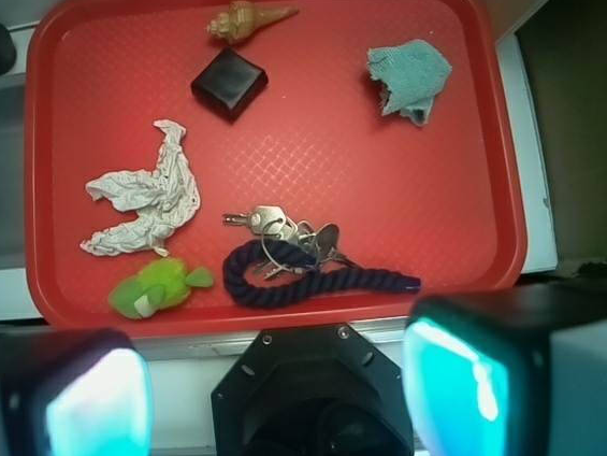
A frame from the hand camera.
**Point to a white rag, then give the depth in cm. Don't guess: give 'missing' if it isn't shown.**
(145, 200), 26.7 centimetres

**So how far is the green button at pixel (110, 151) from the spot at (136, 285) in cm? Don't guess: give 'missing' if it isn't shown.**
missing

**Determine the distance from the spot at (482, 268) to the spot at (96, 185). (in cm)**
32.5 centimetres

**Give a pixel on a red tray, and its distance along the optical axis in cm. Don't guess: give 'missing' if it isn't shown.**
(490, 123), 30.6 centimetres

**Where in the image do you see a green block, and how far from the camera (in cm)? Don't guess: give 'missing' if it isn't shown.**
missing

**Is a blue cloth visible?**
yes

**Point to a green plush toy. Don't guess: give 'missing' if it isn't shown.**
(154, 286)

